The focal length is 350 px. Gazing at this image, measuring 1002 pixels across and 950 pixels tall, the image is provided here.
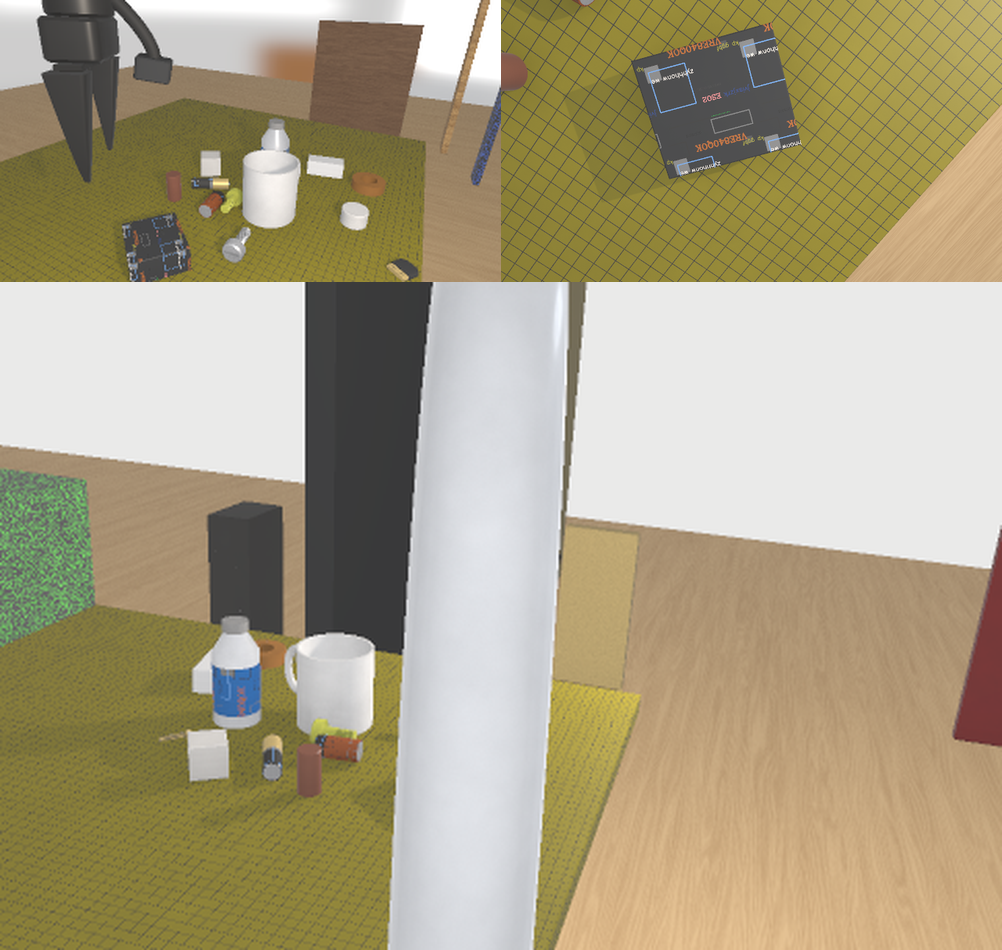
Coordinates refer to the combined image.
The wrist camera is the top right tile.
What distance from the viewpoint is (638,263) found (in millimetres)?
273

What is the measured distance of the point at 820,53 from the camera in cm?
24.5

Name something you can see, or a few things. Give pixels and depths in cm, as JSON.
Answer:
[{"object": "box", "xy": [717, 101], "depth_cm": 21.3}]

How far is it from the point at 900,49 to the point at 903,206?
0.388ft

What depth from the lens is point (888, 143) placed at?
25.7cm

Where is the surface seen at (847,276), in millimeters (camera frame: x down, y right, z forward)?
(108, 77, 277)

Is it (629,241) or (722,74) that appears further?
(629,241)

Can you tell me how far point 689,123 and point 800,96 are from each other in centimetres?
8.4

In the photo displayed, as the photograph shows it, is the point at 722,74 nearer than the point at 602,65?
Yes

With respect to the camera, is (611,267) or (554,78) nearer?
(554,78)

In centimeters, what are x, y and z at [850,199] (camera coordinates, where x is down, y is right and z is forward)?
(4.5, 7.6, 26.5)

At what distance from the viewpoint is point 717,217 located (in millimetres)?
267

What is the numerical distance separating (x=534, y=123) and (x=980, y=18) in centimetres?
32.5

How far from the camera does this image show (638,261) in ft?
0.894

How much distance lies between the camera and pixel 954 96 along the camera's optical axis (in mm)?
251

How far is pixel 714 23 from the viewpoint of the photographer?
0.240 m

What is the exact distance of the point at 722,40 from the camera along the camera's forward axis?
0.676 ft

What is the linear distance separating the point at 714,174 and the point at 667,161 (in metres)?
0.050
